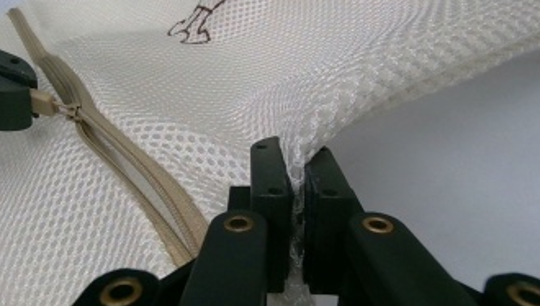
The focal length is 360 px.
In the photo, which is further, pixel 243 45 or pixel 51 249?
pixel 243 45

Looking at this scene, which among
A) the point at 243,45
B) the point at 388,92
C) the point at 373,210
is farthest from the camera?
the point at 243,45

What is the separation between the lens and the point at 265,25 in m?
0.229

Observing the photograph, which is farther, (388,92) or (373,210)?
(373,210)

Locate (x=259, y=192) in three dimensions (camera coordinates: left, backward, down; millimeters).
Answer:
(2, -79, 9)

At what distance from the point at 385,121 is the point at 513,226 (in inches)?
2.79

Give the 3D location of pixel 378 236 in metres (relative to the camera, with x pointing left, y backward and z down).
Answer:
(-0.020, -0.067, 0.015)

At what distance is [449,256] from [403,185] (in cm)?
3.5

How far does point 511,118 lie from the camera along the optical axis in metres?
0.172

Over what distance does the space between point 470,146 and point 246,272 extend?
0.148 meters

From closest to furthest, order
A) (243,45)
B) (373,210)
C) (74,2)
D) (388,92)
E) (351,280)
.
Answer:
1. (351,280)
2. (388,92)
3. (373,210)
4. (243,45)
5. (74,2)

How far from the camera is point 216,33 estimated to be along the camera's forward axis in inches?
9.24

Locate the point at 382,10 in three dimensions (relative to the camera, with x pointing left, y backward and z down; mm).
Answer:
(-60, -193, -77)

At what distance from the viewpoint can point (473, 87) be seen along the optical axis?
185 millimetres

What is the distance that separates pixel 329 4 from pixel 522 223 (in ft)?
0.501

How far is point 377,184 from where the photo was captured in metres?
0.165

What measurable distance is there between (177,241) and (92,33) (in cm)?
22.8

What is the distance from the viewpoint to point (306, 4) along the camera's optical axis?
0.735 feet

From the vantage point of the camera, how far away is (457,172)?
16.2cm

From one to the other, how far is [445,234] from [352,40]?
113 millimetres

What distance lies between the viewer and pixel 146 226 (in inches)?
4.11

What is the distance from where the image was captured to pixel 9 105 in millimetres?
119
